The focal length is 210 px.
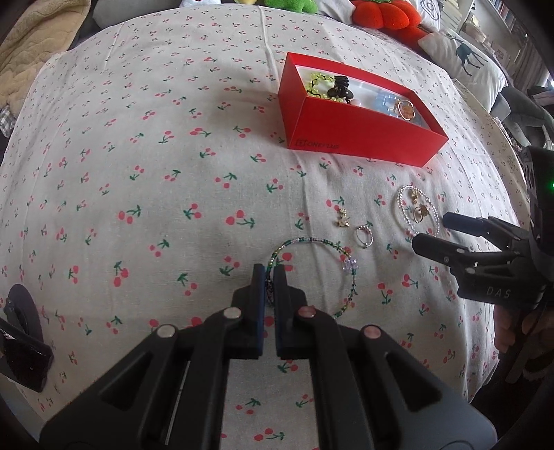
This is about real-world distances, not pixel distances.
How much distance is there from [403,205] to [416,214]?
1.8 cm

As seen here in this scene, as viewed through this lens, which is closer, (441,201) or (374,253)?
(374,253)

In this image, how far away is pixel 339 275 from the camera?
13.5 centimetres

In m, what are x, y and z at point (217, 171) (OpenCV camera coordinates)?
(-0.036, -0.034, 0.150)

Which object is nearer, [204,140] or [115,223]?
[115,223]

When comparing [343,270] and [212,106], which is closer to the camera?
[343,270]

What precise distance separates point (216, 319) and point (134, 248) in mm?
90

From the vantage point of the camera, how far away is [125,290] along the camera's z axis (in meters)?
0.109

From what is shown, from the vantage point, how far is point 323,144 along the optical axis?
0.573 feet

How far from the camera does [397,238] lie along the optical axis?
0.157 meters

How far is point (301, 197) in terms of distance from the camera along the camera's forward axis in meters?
0.156

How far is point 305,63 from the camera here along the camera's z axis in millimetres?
177

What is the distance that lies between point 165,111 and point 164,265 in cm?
14.7

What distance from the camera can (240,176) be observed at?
152 mm

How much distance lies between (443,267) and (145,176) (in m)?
0.269

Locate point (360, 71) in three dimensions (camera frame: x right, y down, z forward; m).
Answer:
(0.105, -0.167, 0.182)

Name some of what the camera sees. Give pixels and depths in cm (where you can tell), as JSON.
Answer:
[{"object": "gold earring", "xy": [342, 219], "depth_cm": 15.6}, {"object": "small silver ring", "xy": [364, 236]}, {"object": "green beaded bracelet", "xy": [311, 240]}]

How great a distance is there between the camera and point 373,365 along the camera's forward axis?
4.5 centimetres
